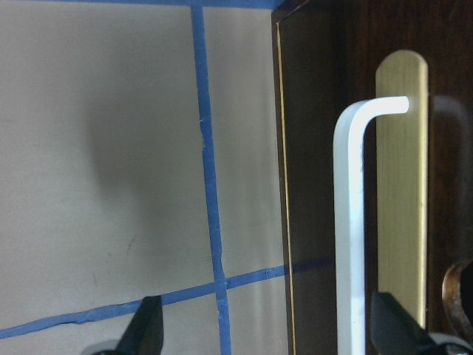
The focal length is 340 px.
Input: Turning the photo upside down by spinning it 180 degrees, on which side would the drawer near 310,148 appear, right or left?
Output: Left
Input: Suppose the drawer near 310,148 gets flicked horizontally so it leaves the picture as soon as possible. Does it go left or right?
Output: Right
